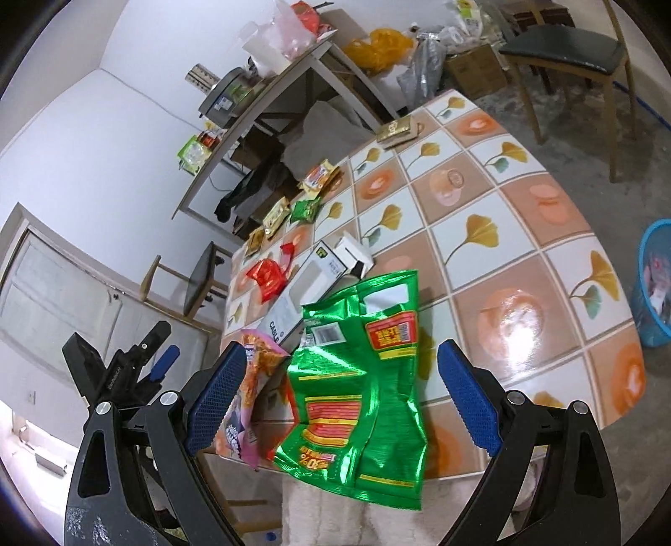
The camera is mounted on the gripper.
<question>Find the distance between the pink snack bag at pixel (252, 399) and the green snack bag at pixel (365, 387). Answer in cm. Leave out the unit.</question>
<answer>14.7</answer>
<question>Find the distance between point (327, 284) and the tabletop at pixel (516, 252). Answer in cm. Leave out the unit.</question>
<answer>22.4</answer>
<question>Find the distance between point (317, 405) and point (185, 163). Answer in cm. Leave out the unit.</question>
<answer>141.1</answer>
<question>Find the distance between point (165, 296) and point (483, 107). Answer in cm. Leave out the unit.</question>
<answer>229.4</answer>
<question>Find the distance between point (368, 404) and point (230, 135). Answer in cm. Leave out the unit.</question>
<answer>104.0</answer>
